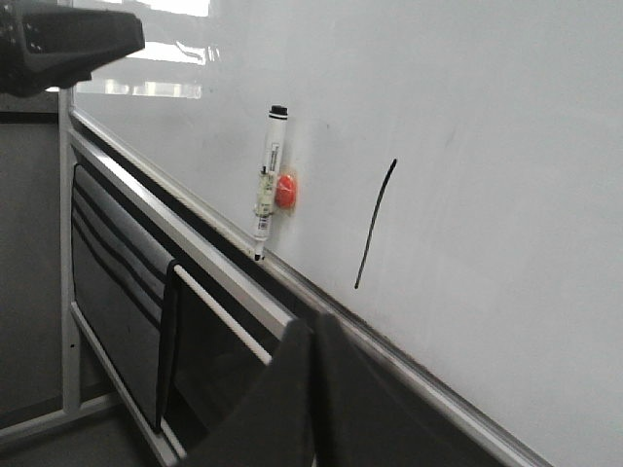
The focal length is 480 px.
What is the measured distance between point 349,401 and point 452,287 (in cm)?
23.3

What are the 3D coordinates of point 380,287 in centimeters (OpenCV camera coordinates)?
(4.6, 4.6, 34.1)

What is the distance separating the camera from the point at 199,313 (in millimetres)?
591

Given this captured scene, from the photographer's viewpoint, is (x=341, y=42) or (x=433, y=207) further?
(x=341, y=42)

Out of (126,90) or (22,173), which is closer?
(126,90)

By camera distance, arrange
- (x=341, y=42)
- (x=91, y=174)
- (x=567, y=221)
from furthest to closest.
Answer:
(x=91, y=174) → (x=341, y=42) → (x=567, y=221)

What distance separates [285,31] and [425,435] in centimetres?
37.3

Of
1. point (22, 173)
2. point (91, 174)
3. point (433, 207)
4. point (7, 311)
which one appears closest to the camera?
point (433, 207)

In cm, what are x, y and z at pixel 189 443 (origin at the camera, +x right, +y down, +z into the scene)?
(-17.6, 30.6, 67.0)

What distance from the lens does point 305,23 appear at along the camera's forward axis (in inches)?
14.58

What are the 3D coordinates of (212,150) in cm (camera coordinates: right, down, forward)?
(-10.6, -7.6, 49.4)

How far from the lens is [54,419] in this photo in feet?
3.780

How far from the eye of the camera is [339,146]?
355mm

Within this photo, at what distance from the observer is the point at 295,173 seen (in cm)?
39.7

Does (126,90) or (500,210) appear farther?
(126,90)

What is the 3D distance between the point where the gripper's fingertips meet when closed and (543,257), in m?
0.179

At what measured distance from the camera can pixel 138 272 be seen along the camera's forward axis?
2.241 feet

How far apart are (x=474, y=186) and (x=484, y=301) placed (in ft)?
0.221

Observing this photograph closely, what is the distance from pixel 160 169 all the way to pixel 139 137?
0.070 meters

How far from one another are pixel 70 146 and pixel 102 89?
210mm

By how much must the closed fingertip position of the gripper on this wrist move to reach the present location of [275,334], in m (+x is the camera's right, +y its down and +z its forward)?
(-0.037, 0.071, 0.326)

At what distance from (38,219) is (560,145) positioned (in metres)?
0.958

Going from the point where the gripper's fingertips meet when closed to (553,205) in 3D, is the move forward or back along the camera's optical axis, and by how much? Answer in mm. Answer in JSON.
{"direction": "forward", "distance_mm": 127}

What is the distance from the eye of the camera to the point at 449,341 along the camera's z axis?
0.302 meters

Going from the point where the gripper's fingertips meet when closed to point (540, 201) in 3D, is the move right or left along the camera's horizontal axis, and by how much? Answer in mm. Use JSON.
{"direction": "right", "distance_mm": 116}

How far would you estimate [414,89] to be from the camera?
0.300 m

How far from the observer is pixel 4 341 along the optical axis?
3.296 ft
